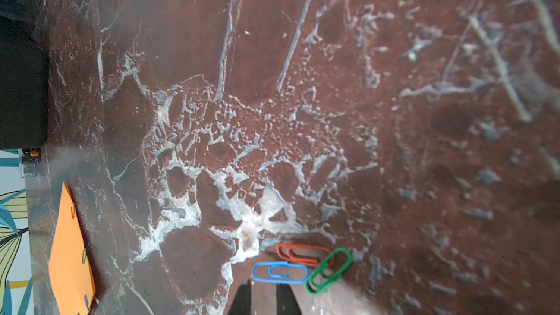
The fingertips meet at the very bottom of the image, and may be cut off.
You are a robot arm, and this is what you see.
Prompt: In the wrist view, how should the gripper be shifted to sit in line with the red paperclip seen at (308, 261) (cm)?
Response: 2.0 centimeters right, 0.0 centimeters up

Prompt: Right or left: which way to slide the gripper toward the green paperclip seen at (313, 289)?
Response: Right

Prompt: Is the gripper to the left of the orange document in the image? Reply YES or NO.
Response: NO

